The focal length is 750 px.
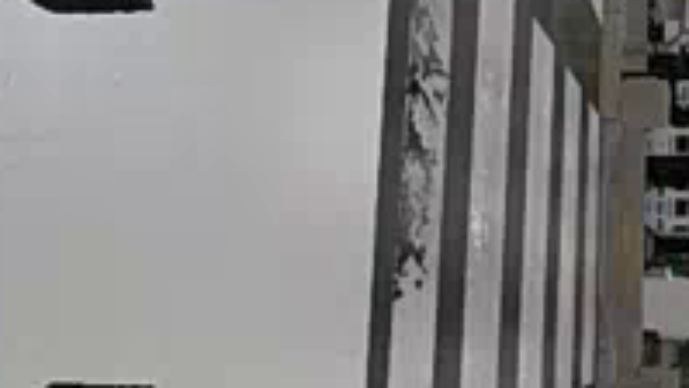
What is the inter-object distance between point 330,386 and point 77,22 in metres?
0.34

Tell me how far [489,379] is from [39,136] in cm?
338.3

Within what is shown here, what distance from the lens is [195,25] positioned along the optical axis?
45.9cm

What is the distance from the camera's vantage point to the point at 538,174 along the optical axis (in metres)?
4.33

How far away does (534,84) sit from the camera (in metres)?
4.26

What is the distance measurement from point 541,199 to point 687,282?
4631mm

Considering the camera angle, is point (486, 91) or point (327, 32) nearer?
point (327, 32)

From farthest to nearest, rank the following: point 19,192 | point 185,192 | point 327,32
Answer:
point 327,32
point 185,192
point 19,192

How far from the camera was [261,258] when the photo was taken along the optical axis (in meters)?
0.52

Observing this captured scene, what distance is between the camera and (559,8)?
190.18 inches

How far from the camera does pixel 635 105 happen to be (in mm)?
6491

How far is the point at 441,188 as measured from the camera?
2937mm

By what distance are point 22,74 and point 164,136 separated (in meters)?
0.10

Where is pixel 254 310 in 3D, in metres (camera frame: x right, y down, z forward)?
(-0.059, 0.078, 0.512)

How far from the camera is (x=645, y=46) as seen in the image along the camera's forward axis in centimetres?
668.5

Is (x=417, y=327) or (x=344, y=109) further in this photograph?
(x=417, y=327)

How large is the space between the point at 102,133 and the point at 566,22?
499.7cm

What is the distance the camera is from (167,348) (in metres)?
0.44

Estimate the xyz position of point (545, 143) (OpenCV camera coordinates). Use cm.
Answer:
(121.4, -30.3, 444.5)

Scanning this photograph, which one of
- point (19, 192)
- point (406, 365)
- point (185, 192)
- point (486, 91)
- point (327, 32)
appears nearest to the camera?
point (19, 192)

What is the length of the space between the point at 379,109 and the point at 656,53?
6563mm

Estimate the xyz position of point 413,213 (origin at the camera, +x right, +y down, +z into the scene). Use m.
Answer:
(0.252, 0.068, 2.678)
